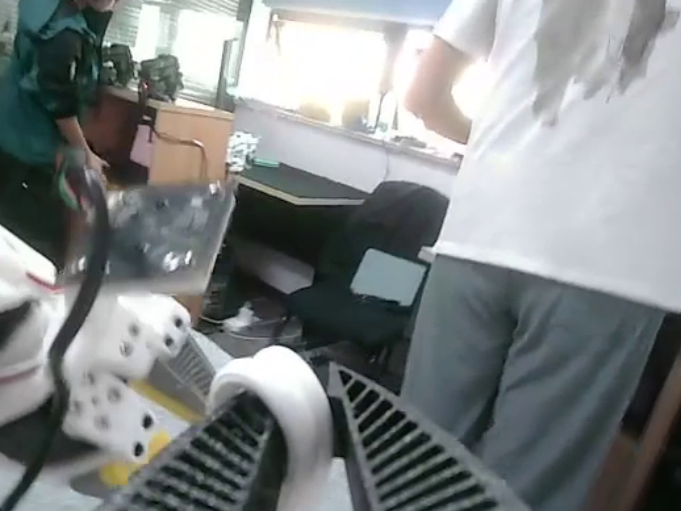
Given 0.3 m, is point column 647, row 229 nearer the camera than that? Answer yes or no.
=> No
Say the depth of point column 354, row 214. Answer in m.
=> Somewhere near 2.026 m.
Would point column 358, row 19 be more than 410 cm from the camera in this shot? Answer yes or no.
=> No
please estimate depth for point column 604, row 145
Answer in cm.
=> 75.6 cm from the camera.
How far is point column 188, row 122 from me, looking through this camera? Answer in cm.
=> The depth is 194.8 cm.
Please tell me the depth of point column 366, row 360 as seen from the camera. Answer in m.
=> Around 1.966 m.
